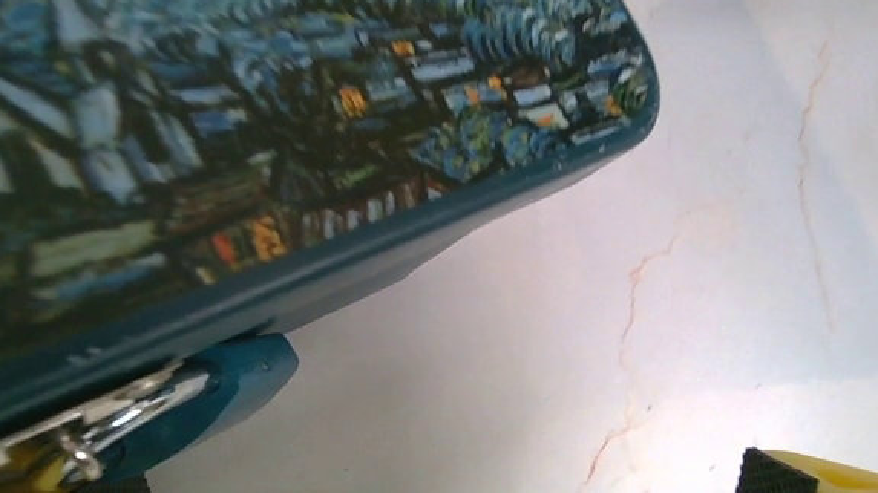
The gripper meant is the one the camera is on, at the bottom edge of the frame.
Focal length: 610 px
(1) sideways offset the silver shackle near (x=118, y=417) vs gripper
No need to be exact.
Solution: For the silver shackle near (x=118, y=417): 0.03m left.
